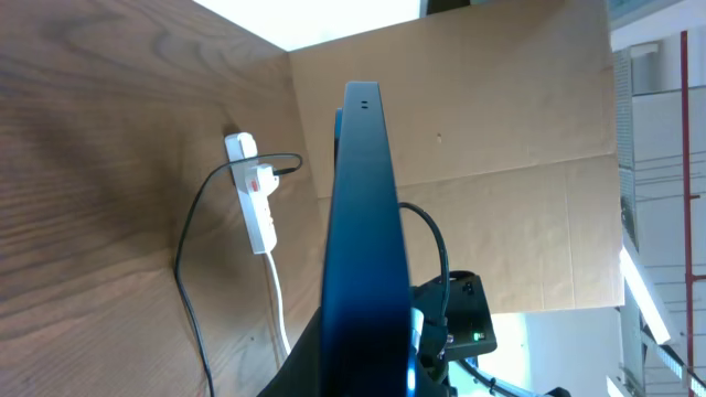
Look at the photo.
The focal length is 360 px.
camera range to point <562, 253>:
94 centimetres
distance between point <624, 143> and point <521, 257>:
291 centimetres
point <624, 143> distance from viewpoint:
308 centimetres
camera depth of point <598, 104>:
84 centimetres
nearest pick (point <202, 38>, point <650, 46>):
point <202, 38>
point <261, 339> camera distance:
60 centimetres
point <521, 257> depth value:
96 centimetres
